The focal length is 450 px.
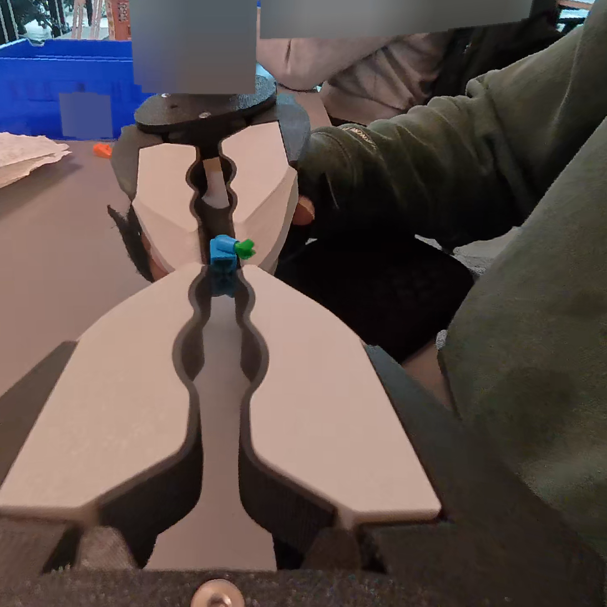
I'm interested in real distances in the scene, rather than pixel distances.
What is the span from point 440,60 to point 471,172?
23.61 inches

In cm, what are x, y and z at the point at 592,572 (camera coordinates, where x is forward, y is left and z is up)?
(16.6, -9.1, -8.8)

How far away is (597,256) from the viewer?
0.711 ft

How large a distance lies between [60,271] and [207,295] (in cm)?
28.8

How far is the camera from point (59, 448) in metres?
0.065

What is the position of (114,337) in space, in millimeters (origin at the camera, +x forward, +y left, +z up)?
(90, 41, -7)

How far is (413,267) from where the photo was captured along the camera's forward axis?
376 millimetres

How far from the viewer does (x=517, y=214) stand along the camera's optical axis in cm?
40.4

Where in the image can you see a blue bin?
(50, 92)

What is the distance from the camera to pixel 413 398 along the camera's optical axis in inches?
3.45

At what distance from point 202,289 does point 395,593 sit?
0.082 metres

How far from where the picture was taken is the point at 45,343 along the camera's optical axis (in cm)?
28.2

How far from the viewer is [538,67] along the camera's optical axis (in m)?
0.349

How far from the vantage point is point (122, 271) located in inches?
13.99

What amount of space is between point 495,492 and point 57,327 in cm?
30.2
